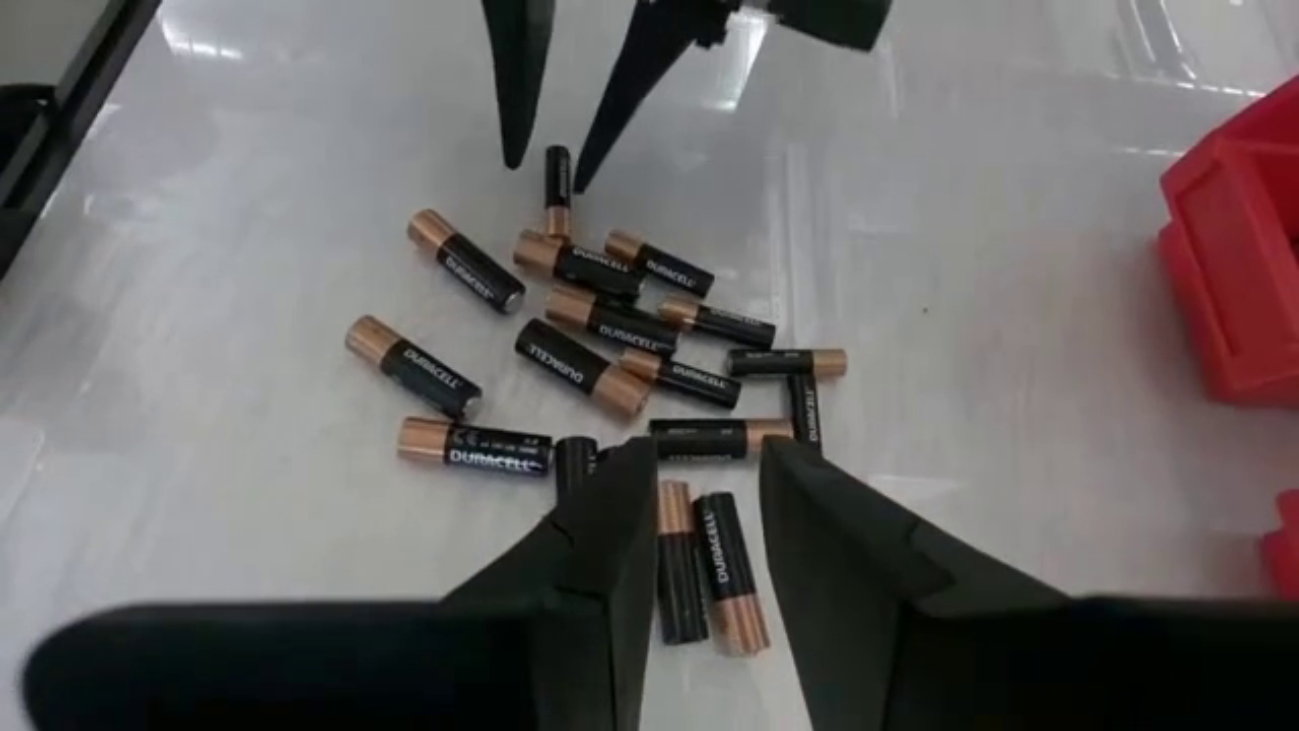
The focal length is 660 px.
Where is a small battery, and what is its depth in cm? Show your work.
Pixel: (498, 449)
Edges: (398, 436), (549, 457)
Size in pixels = √((549 − 398)² + (457 − 436)²) = 152 px
Actual size ≈ 4.8 cm
Distance from the camera = focal length × actual size ÷ size in pixels = 660 × 4.8 ÷ 152 = 20.8 cm
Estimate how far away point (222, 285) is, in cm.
23.4
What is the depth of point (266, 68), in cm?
27.8
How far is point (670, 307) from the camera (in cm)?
24.0
